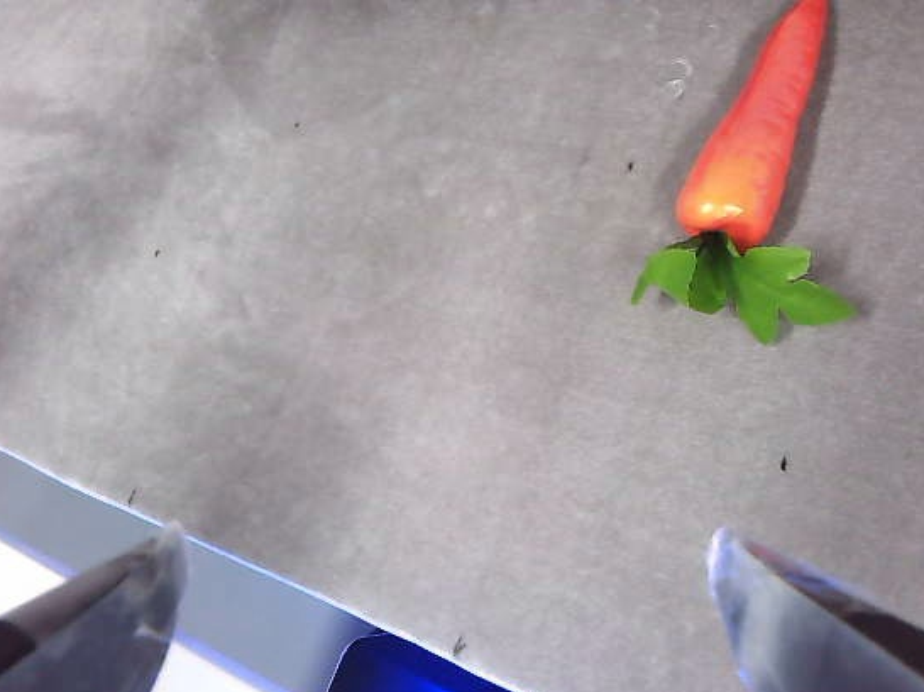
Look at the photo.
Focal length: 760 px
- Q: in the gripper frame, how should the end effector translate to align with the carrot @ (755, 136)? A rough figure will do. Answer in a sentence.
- In the plane normal to the approach direction, the tool must move to align with the carrot @ (755, 136) by 130 mm to the right and 61 mm up.
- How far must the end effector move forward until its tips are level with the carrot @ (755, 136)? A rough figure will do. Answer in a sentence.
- To be level with the carrot @ (755, 136), the gripper must still advance 234 mm.
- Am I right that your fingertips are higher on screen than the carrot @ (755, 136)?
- No.
